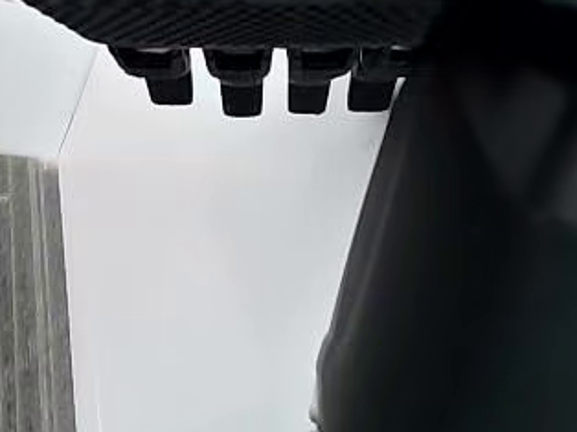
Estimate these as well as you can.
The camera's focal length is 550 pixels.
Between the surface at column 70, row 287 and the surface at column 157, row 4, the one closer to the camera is the surface at column 157, row 4.
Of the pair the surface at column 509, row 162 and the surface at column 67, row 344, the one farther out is the surface at column 67, row 344.
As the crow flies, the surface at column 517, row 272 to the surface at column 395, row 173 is 1.4 cm.
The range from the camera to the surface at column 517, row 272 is 4.3 cm.
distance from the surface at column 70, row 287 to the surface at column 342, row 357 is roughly 66.4 cm
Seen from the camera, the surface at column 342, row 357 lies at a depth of 5.9 cm.
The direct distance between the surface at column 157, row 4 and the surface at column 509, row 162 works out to 3.3 cm.
